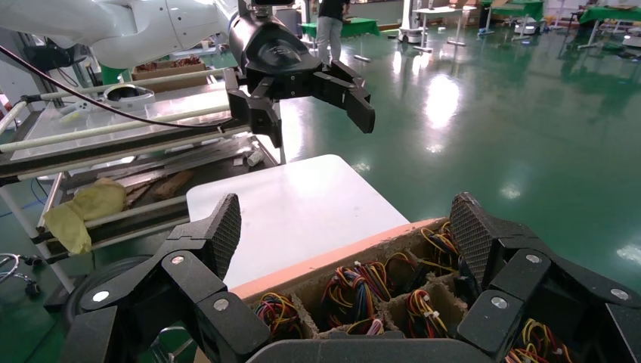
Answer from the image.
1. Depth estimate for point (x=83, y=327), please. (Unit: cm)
7.5 cm
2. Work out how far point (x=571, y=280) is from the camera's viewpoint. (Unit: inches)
3.6 in
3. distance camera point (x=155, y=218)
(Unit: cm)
149.2 cm
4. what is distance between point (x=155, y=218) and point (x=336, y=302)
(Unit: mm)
1300 mm
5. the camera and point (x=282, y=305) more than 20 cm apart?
Yes
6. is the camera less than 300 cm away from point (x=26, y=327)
Yes
